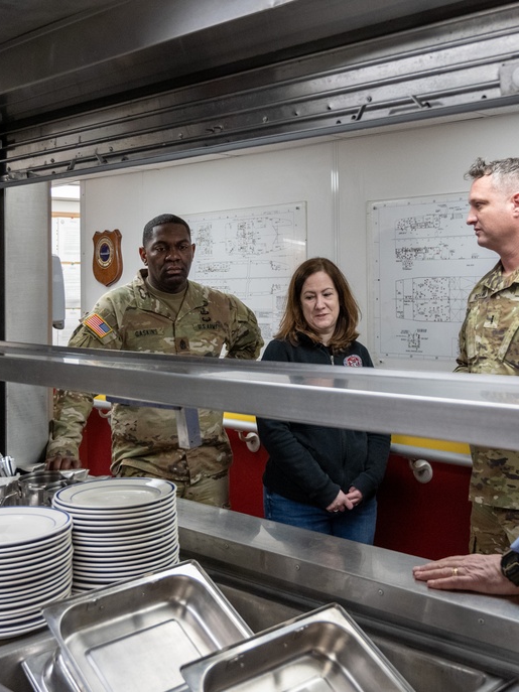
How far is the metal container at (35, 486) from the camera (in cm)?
175.8
